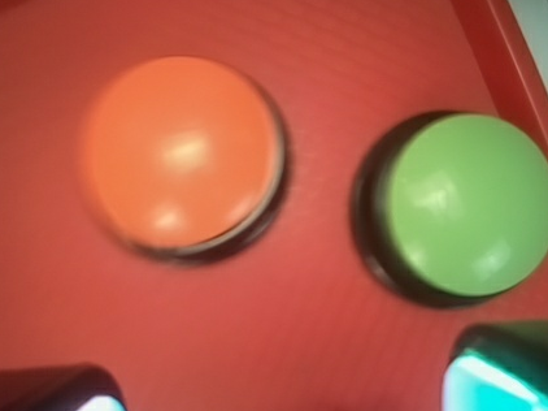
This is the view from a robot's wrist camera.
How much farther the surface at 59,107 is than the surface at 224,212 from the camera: 1.3 inches.
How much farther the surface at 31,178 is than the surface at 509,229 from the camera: 1.2 inches.
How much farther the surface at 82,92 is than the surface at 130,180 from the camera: 1.4 inches.
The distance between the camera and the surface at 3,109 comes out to 7.6 inches.
